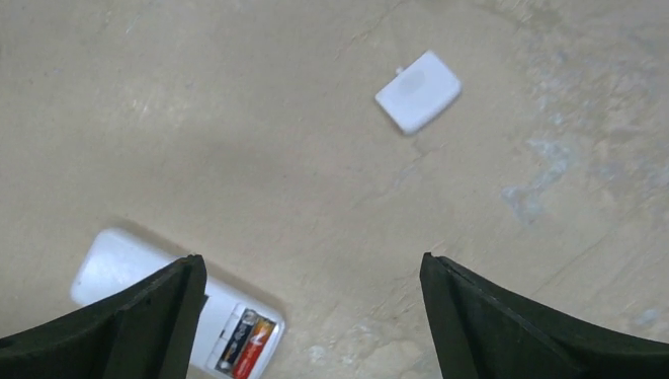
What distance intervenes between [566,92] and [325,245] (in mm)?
189

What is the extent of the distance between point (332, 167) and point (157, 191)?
11.7 centimetres

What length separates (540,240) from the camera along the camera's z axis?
0.971ft

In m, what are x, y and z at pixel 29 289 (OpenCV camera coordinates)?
(-0.205, 0.067, 0.287)

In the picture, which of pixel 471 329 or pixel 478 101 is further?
pixel 478 101

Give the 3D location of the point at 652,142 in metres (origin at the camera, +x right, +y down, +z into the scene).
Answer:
(0.211, -0.031, 0.296)

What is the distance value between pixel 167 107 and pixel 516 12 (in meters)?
0.239

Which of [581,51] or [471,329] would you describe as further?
[581,51]

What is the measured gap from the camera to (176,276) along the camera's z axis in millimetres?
116

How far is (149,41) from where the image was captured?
28.3 cm

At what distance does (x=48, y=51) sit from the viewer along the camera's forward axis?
0.281 meters

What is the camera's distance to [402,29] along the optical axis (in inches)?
11.35

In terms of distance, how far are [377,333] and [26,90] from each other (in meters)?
0.284

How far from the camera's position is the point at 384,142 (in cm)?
29.0

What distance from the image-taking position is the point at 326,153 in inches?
11.40

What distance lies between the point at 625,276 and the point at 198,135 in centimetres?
29.9

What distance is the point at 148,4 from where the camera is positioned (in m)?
0.282

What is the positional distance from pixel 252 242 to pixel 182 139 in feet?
0.270

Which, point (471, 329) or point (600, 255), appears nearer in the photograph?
point (471, 329)

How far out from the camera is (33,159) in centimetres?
28.4

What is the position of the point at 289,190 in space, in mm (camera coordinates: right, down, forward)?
(-30, 0, 290)
